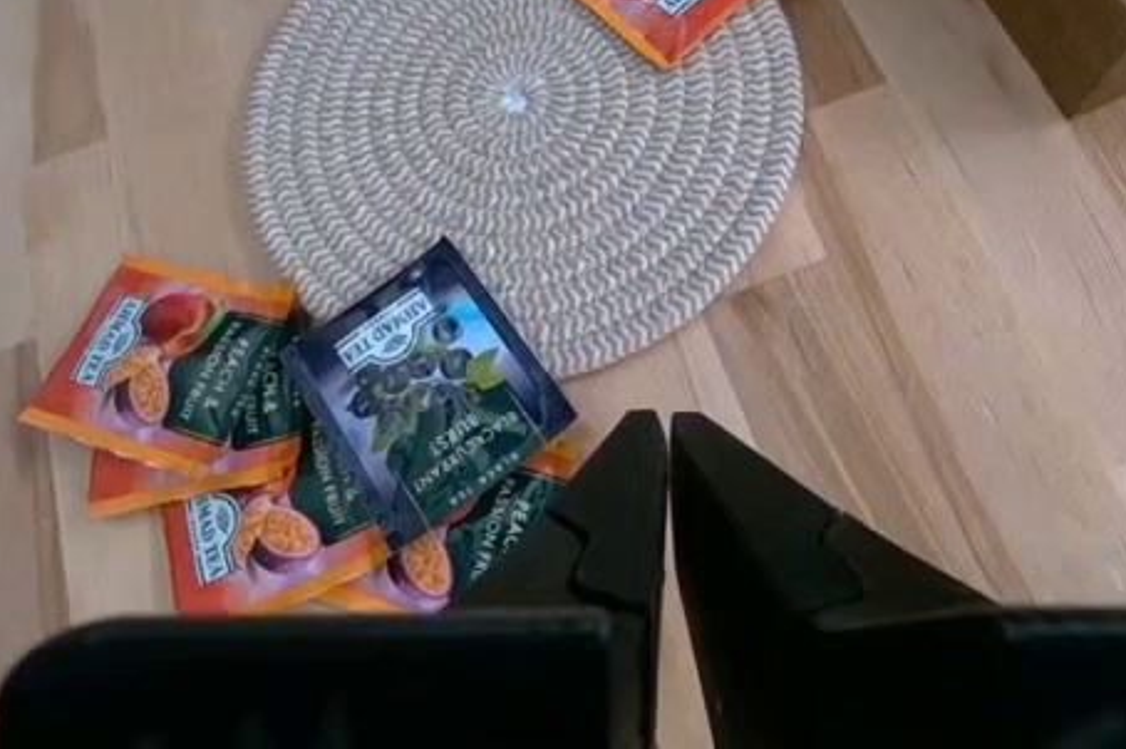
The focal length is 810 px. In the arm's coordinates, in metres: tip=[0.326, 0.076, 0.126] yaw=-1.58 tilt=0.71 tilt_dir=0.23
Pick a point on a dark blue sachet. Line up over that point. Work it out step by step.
Dark blue sachet: at (422, 393)
Where the gripper would land: (724, 515)
Gap right in the picture ≈ -0.087 m
Gap up in the picture ≈ 0.035 m
Picture right, in the arm's axes = (cos(yaw), sin(yaw)) = (cos(-1.58), sin(-1.58)) = (-0.009, -1.000)
Picture up, in the arm's axes = (-sin(yaw), cos(yaw)) = (1.000, -0.009)
Move = gap right × picture right + gap up × picture up = -0.087 × (-0.009, -1.000) + 0.035 × (1.000, -0.009) = (0.036, 0.087) m
New position = tip + move = (0.326, 0.076) + (0.036, 0.087) = (0.362, 0.163) m
Length of the move = √(0.036² + 0.087²) = 0.094 m
Lined up already (within 0.02 m)? 0.094 ≥ 0.02, so no
